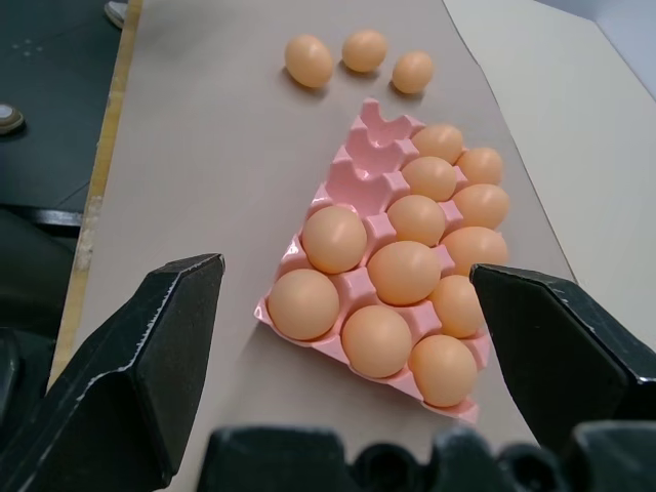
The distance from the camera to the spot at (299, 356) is 235 millimeters.
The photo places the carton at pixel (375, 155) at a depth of 324 millimeters.
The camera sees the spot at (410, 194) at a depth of 296 millimeters.
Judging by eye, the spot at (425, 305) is 246 millimeters from the camera.
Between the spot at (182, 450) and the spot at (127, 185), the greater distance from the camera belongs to the spot at (127, 185).
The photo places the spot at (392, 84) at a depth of 420 millimeters.
